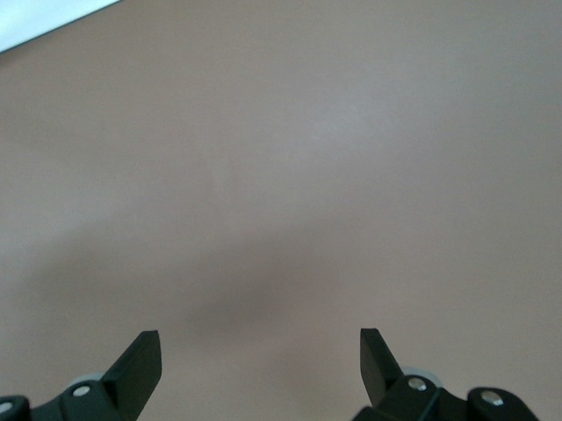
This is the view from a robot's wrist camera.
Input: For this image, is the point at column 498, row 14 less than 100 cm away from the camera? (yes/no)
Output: Yes.
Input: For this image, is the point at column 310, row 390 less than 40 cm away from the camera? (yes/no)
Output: No.
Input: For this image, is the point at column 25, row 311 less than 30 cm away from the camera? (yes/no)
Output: No.
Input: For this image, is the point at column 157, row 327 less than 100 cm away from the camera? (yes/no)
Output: Yes.
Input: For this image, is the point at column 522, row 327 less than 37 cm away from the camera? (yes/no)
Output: No.
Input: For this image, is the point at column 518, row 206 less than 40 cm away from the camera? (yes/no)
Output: No.
